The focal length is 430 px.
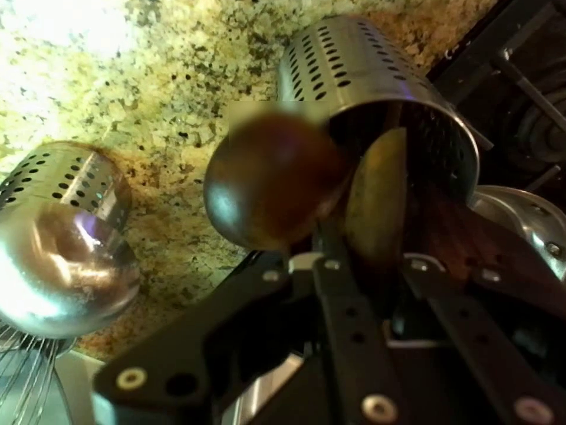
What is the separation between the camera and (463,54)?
0.39m

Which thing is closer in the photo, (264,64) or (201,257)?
(264,64)

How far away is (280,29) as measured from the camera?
383 mm

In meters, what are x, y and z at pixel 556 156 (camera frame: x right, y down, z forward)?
(0.286, -0.058, 0.459)

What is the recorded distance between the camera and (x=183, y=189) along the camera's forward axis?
476 mm

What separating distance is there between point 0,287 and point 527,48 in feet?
1.46

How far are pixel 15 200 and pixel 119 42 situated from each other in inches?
6.45

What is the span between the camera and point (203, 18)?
0.38 meters

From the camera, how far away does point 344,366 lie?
82 millimetres

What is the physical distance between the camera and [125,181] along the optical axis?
46.2 cm

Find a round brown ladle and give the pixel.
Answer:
[271, 177]

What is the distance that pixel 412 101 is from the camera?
0.23m

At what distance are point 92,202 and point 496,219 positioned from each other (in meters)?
0.41

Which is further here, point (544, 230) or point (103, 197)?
point (544, 230)

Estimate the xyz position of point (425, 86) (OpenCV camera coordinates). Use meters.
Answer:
(0.084, -0.075, 0.259)

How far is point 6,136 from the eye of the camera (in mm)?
431

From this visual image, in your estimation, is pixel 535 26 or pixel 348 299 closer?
pixel 348 299

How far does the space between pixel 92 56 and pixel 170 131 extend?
9.6cm
